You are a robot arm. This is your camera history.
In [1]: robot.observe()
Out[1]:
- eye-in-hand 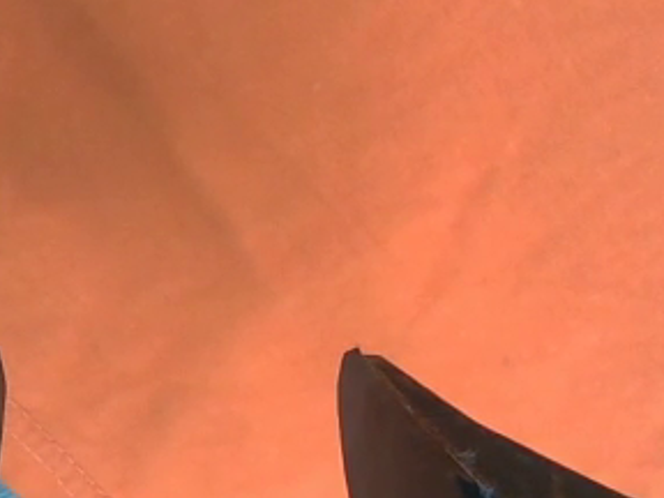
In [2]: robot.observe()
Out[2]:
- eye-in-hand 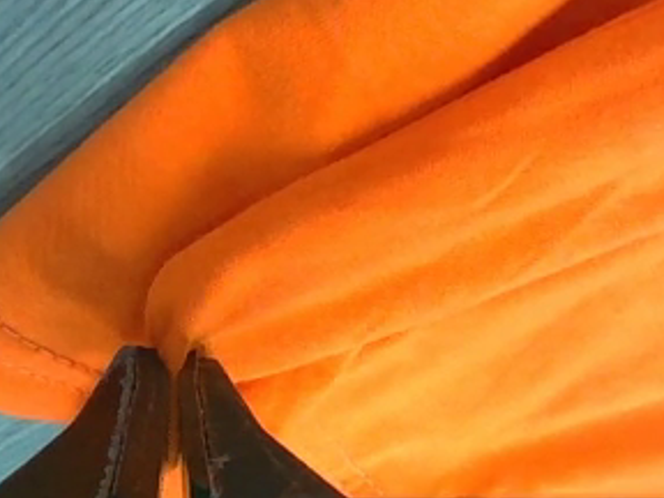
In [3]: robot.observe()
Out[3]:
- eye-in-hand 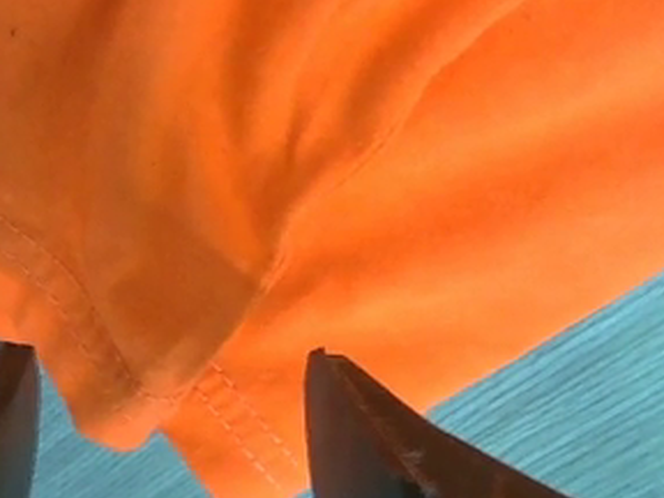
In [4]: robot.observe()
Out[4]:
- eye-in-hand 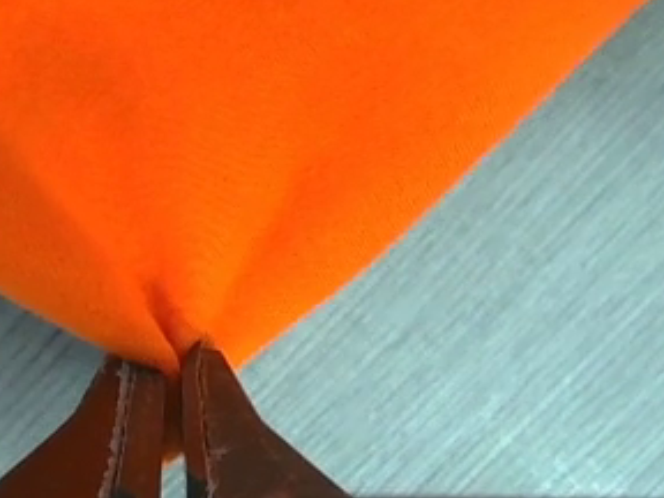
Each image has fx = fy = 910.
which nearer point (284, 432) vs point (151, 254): point (151, 254)
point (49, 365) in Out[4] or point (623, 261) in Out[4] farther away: point (623, 261) in Out[4]
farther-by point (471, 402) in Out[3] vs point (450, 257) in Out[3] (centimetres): 4
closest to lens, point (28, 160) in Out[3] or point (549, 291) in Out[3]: point (28, 160) in Out[3]
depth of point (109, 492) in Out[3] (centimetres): 21
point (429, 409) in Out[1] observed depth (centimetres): 11
